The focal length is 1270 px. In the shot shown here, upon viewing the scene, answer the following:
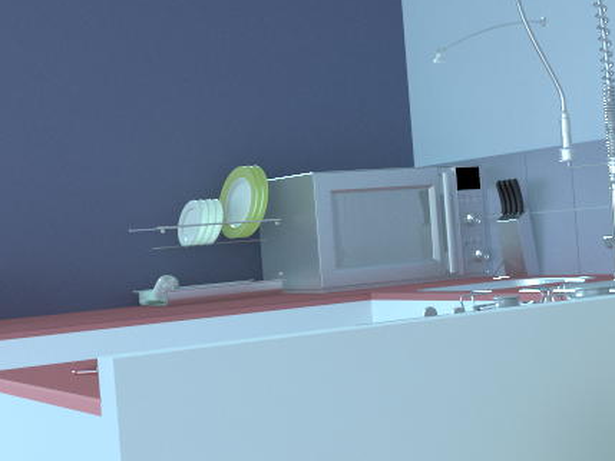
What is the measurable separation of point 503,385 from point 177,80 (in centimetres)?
239

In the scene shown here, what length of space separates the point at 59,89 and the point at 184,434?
2.40 meters

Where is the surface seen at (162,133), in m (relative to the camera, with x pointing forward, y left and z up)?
(3.84, 0.44, 0.29)

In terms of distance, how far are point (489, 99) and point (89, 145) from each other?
1226 millimetres

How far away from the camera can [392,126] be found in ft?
14.0

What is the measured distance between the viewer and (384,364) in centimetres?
158

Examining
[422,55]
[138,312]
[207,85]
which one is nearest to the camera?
[138,312]

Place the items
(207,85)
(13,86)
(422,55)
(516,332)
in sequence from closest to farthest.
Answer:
(516,332)
(13,86)
(207,85)
(422,55)

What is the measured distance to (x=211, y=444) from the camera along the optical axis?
4.78 feet

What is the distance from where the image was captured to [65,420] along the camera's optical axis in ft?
5.10

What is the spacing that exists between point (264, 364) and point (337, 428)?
0.13m

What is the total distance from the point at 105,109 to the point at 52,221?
0.37 metres

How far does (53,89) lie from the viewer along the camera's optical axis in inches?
145

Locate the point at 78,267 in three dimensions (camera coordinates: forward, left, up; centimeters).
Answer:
(368, 67, -11)

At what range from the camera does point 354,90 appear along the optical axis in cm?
419

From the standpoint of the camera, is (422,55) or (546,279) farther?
(422,55)

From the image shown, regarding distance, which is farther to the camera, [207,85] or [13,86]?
[207,85]

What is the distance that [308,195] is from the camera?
12.1 feet

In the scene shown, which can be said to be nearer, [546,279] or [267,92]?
[546,279]

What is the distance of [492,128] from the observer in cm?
392

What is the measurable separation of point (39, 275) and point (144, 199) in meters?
0.39

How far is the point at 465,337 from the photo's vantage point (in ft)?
5.39

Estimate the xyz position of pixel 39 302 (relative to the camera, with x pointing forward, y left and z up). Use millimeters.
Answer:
(3623, 767, -207)
